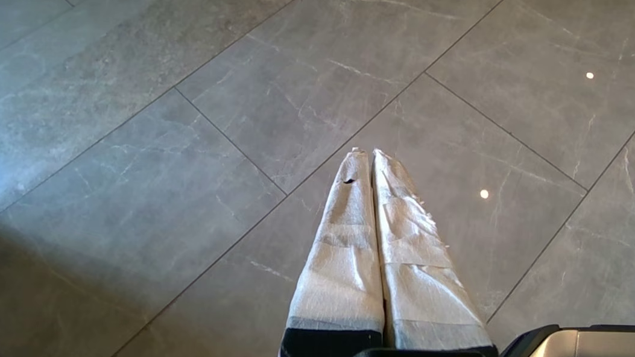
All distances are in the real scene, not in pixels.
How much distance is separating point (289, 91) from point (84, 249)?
0.500 meters

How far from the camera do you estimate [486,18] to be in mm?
917

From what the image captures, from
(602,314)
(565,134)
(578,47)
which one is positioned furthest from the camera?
(578,47)

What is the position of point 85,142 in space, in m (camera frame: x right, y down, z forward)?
(-0.476, -0.075, 0.820)

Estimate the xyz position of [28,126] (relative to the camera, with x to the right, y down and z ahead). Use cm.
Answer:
(-60.9, -10.8, 84.3)

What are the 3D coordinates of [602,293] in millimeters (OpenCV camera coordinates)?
(490, 198, 648)

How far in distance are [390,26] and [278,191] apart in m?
0.482

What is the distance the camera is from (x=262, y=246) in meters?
0.711

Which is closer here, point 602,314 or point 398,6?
point 602,314

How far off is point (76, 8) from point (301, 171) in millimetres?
728

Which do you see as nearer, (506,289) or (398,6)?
(506,289)

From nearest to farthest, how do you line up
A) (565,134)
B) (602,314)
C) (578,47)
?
1. (602,314)
2. (565,134)
3. (578,47)

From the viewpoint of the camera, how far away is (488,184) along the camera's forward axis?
2.428 ft

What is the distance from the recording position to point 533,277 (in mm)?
665

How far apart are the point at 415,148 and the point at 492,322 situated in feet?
1.133

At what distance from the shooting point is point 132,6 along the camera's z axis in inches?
38.66

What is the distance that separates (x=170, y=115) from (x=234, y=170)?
0.198 meters

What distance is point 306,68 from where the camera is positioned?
87.5cm

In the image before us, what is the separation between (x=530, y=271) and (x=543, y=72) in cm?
45.4

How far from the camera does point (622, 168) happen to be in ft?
2.434

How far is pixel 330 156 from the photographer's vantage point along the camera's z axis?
781 millimetres

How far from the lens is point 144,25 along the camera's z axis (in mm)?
953

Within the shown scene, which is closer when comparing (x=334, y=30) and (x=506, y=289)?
(x=506, y=289)
